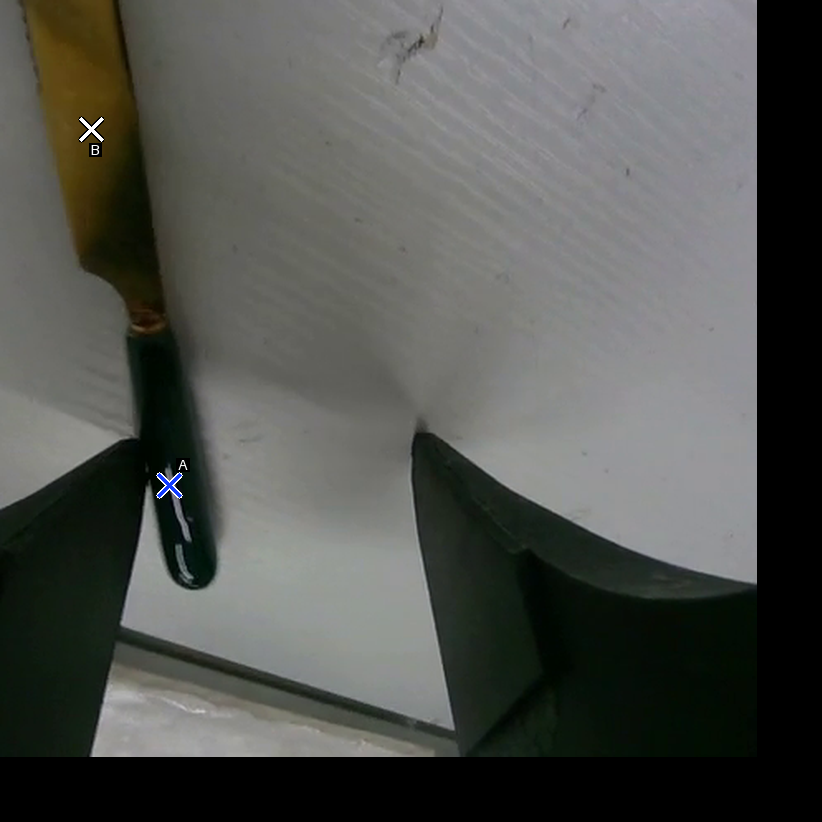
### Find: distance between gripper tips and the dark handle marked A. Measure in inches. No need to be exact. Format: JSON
{"result_in": 1}

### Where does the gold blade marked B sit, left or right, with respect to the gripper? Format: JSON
{"result": "left"}

